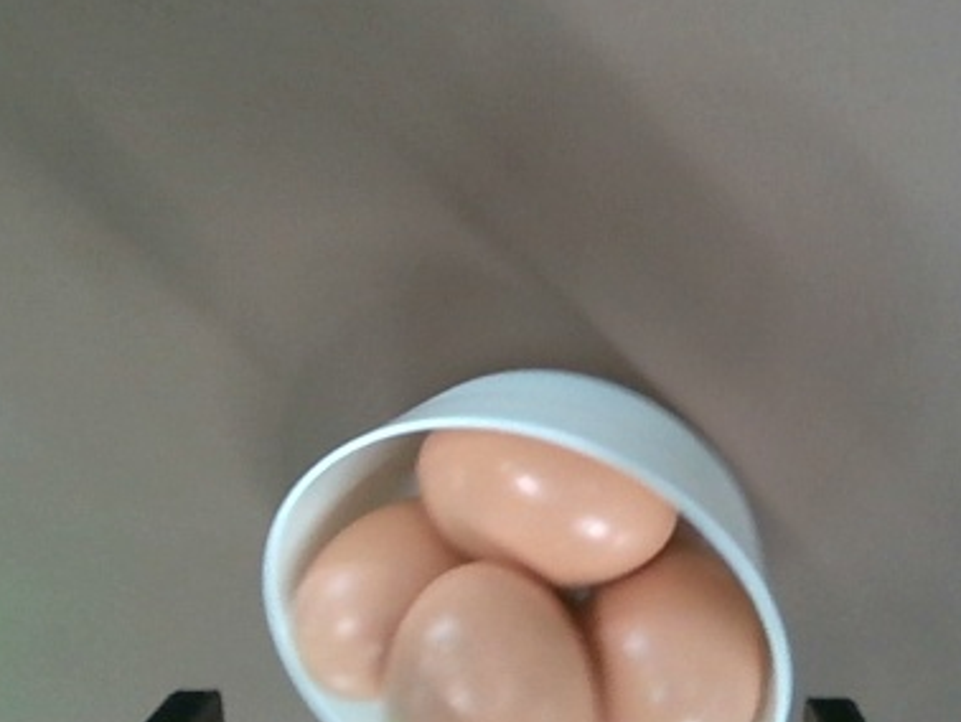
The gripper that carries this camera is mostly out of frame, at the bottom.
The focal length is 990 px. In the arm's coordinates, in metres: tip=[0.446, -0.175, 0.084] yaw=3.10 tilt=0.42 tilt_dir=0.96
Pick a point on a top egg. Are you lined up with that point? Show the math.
Top egg: pixel (494, 713)
Spot straight below the gripper: (585, 548)
Error right in the picture ≈ -0.012 m
Error up in the picture ≈ -0.022 m
Picture right, in the arm's axes = (cos(yaw), sin(yaw)) = (cos(3.10), sin(3.10)) = (-0.999, 0.042)
Picture up, in the arm's axes = (-sin(yaw), cos(yaw)) = (-0.042, -0.999)
Move = error right · picture right + error up · picture up = -0.012 · (-0.999, 0.042) + (-0.022) · (-0.042, -0.999) = (0.013, 0.021) m
New position = tip + move = (0.446, -0.175) + (0.013, 0.021) = (0.459, -0.154) m
Distance to move = √(0.013² + 0.021²) = 0.025 m
Lined up (within 0.02 m)? 0.025 ≥ 0.02, so no
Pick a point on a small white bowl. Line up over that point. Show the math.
Small white bowl: pixel (715, 507)
Spot straight below the gripper: (585, 548)
Error right in the picture ≈ 0.026 m
Error up in the picture ≈ 0.006 m
Picture right, in the arm's axes = (cos(yaw), sin(yaw)) = (cos(3.10), sin(3.10)) = (-0.999, 0.042)
Picture up, in the arm's axes = (-sin(yaw), cos(yaw)) = (-0.042, -0.999)
Move = error right · picture right + error up · picture up = 0.026 · (-0.999, 0.042) + 0.006 · (-0.042, -0.999) = (-0.026, -0.005) m
New position = tip + move = (0.446, -0.175) + (-0.026, -0.005) = (0.420, -0.180) m
Distance to move = √((-0.026)² + (-0.005)²) = 0.026 m
Lined up before moving (within 0.02 m)? 0.026 ≥ 0.02, so no
